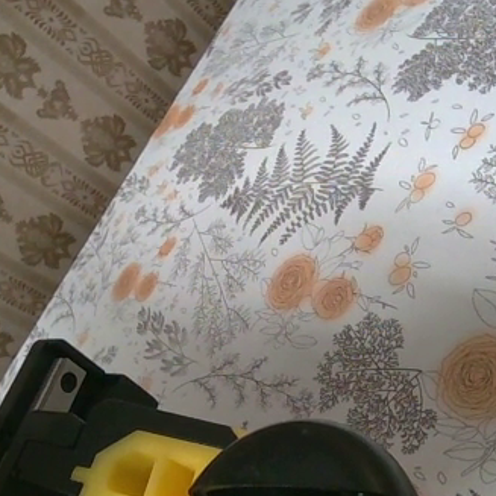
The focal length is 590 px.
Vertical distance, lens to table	23cm.
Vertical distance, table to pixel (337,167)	0cm.
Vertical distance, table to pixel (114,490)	15cm.
